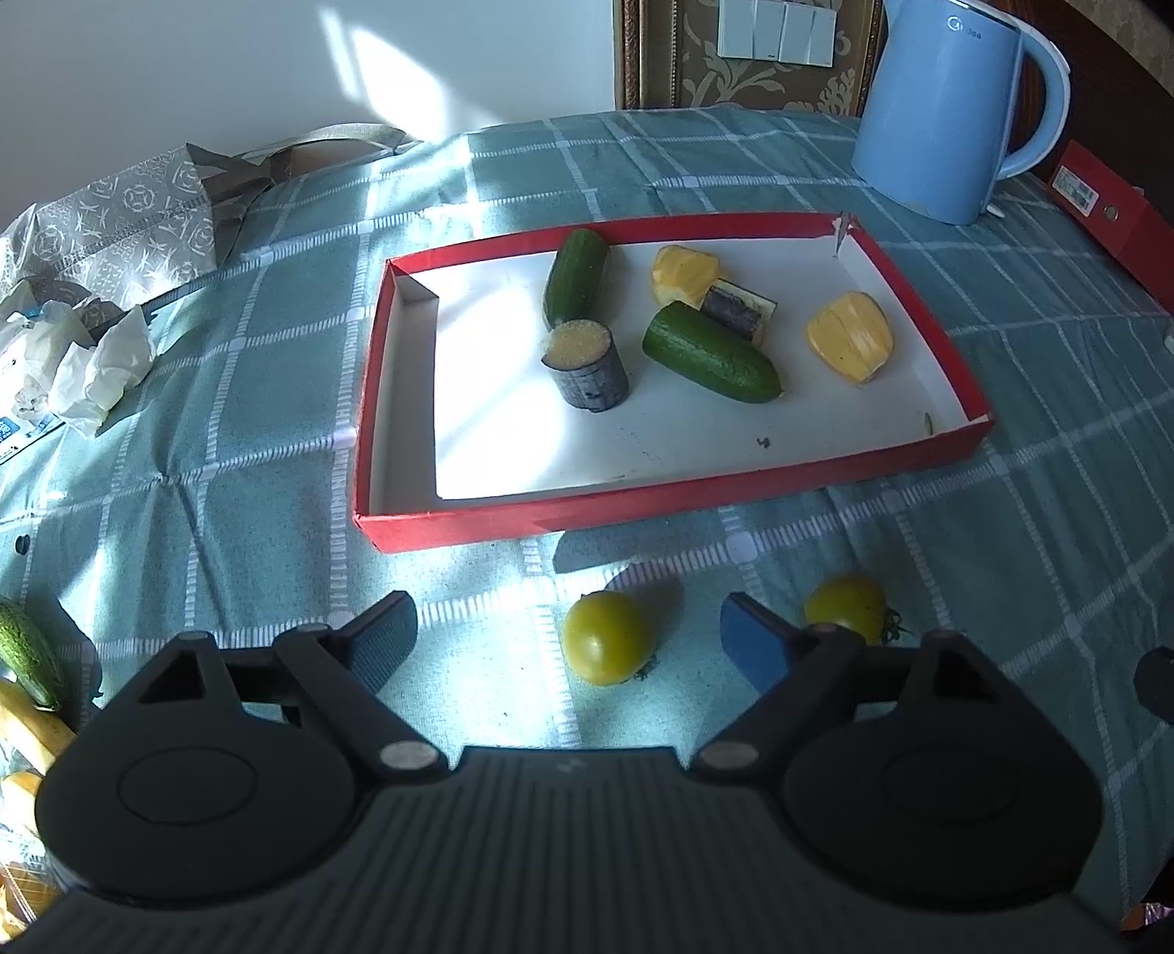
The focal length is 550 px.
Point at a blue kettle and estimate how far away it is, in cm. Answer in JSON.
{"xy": [935, 124], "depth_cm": 33.5}
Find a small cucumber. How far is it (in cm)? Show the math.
Pixel: (682, 339)
Opposite edges: (652, 321), (779, 394)
Span in the image = sqrt((779 - 652)^2 + (394 - 321)^2) = 146 px
True span: about 7.3 cm
Depth = focal length * true span / span in the image = 550 * 7.3 / 146 = 27.5 cm
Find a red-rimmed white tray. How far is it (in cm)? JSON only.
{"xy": [470, 442], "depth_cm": 26.6}
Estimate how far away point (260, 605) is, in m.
0.22
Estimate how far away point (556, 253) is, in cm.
32.6
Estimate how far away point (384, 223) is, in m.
0.39
